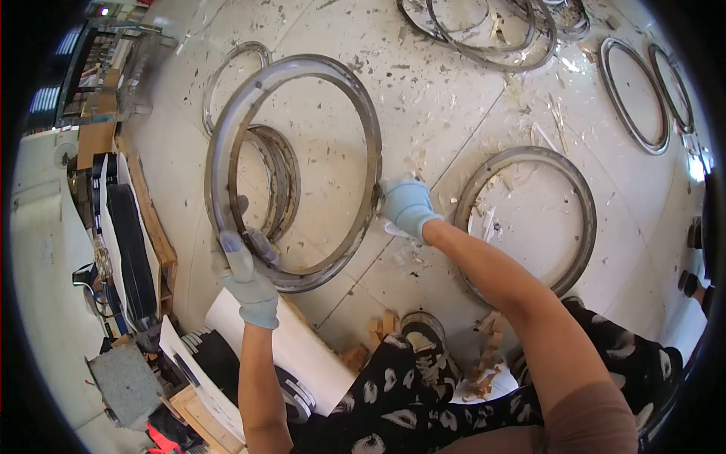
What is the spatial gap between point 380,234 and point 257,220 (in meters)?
0.37

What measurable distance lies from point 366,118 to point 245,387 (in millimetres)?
489

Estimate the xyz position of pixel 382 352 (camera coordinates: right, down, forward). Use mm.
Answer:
(27, 206, 346)

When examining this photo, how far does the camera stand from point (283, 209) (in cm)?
55.7

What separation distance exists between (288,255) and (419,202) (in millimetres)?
390

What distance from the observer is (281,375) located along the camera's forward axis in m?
0.55

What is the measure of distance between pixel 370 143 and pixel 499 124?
271 mm

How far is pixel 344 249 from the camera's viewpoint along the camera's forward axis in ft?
1.36

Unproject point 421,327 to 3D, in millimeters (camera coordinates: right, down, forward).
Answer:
(121, 219, 466)

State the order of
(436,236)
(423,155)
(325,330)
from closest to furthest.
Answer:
(436,236) < (423,155) < (325,330)

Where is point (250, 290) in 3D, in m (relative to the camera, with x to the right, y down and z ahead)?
(-0.123, 0.067, 0.220)

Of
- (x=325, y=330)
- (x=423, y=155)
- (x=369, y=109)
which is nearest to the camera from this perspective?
(x=369, y=109)

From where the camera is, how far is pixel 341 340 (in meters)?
0.60

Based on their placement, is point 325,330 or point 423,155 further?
point 325,330

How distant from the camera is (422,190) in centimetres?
40.7

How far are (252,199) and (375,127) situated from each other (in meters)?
0.41

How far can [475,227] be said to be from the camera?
1.427ft

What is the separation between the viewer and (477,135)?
1.317ft

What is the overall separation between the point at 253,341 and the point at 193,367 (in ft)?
1.74

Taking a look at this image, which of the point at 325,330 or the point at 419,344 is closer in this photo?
the point at 419,344

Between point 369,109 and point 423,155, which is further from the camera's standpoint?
point 423,155

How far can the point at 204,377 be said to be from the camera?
45.1cm

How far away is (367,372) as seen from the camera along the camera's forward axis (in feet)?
1.04
